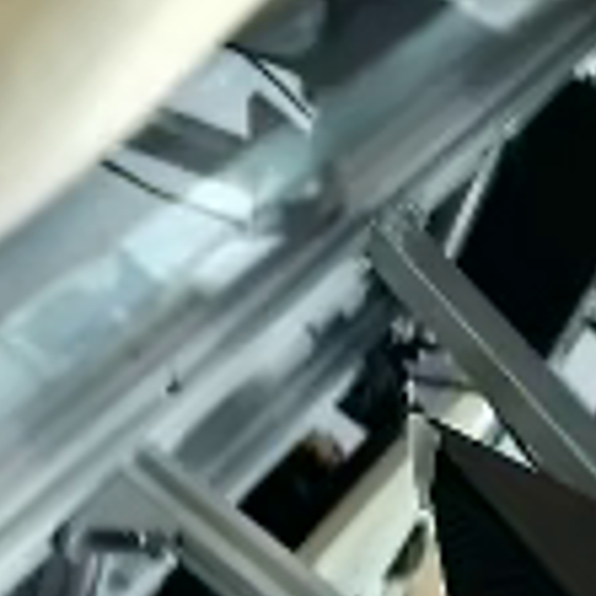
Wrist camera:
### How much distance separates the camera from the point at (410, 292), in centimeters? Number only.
55.4

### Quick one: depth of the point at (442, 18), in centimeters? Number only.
53.4

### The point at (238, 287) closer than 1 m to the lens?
Yes

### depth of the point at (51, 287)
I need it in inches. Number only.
14.6

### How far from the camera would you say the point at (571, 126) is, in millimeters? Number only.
697

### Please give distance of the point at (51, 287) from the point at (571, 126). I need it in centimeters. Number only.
40.0

